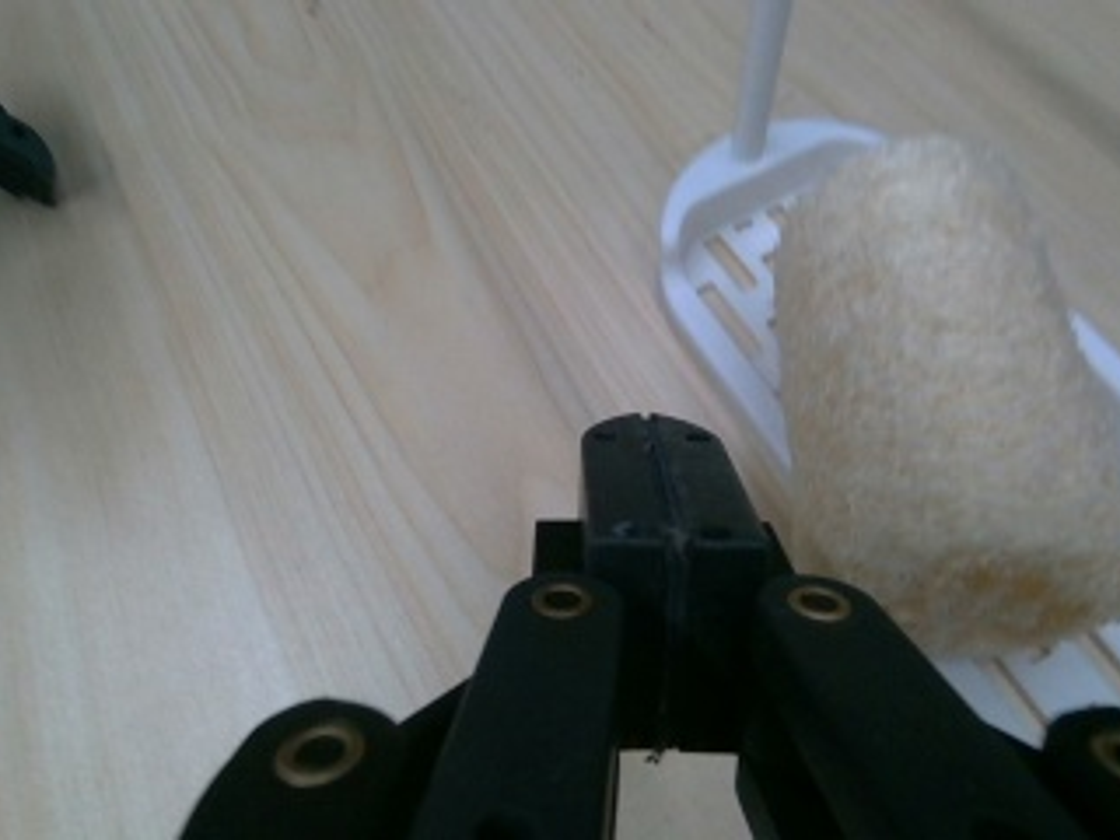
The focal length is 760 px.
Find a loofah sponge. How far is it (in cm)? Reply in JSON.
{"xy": [964, 512], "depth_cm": 10.7}
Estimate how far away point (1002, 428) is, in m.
0.109
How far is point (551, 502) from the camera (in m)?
0.161
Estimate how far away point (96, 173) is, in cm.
21.5
